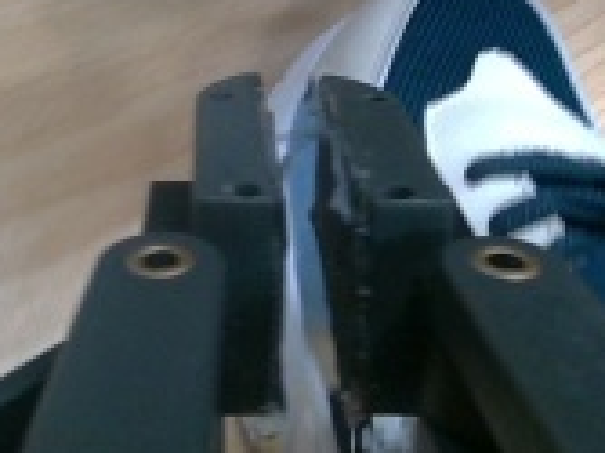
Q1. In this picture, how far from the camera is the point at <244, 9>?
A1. 0.215 m

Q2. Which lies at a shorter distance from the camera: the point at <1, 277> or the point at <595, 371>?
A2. the point at <595, 371>

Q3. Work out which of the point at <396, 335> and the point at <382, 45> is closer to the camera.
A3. the point at <396, 335>

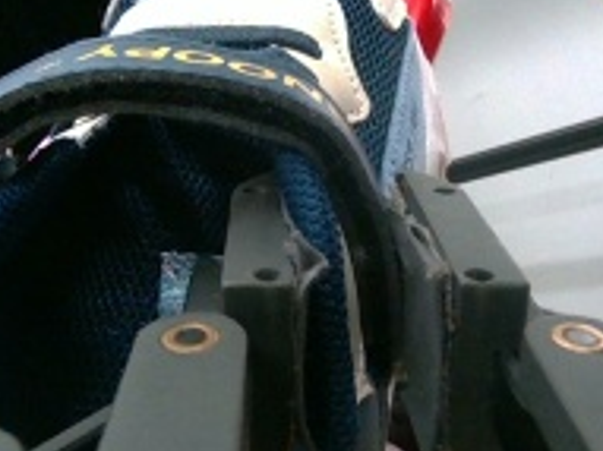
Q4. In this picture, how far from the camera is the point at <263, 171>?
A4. 0.113 m

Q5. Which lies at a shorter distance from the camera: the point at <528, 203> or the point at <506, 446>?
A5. the point at <506, 446>

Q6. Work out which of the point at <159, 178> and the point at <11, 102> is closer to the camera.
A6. the point at <11, 102>

